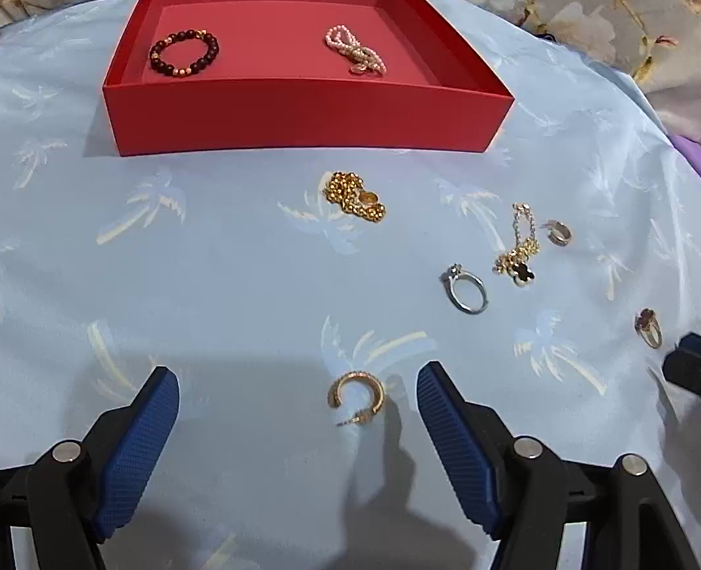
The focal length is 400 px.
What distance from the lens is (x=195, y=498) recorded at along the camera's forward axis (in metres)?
0.103

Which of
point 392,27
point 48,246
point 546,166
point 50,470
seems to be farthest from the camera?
point 392,27

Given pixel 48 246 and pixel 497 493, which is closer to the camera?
pixel 497 493

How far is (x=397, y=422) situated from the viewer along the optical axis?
134 mm

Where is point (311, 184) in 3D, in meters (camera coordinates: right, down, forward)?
(-0.020, -0.052, 0.202)

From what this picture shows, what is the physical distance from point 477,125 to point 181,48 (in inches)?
9.11

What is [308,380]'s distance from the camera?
0.137m

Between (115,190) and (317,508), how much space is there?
6.73 inches

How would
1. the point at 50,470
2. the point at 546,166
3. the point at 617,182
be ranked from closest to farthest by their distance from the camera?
the point at 50,470, the point at 546,166, the point at 617,182

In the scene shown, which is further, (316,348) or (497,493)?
(316,348)

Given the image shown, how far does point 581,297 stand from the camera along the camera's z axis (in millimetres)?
193

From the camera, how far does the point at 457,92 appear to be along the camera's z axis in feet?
0.687

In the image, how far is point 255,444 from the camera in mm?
118

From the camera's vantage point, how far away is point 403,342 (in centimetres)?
15.5

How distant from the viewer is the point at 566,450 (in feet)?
0.450

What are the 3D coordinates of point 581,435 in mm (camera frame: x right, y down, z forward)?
(100, 64, 142)

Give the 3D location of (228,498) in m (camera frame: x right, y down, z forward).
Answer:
(-0.035, 0.065, 0.105)

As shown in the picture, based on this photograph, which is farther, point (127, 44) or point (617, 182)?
point (617, 182)

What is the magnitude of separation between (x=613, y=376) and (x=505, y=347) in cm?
6.7

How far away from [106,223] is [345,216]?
0.376ft

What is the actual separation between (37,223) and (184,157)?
8.8 cm

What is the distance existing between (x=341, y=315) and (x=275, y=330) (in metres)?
0.027

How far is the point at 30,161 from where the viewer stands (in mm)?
173
